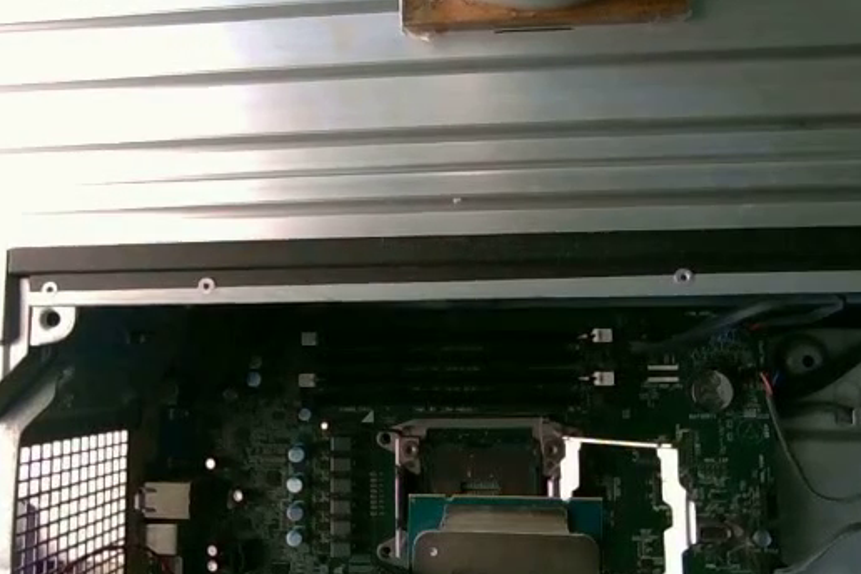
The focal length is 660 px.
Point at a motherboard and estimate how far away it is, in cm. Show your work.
Location: (306, 419)
Endpoints: (157, 478), (773, 493)
Size in the image = sqrt((773 - 157)^2 + (493 - 478)^2) = 616 px
Physical size ≈ 31.1 cm
Depth = focal length * physical size / size in the image = 660 * 31.1 / 616 = 33.3 cm
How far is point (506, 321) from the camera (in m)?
0.342
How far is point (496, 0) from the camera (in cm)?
36.4
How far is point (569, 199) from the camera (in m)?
0.361
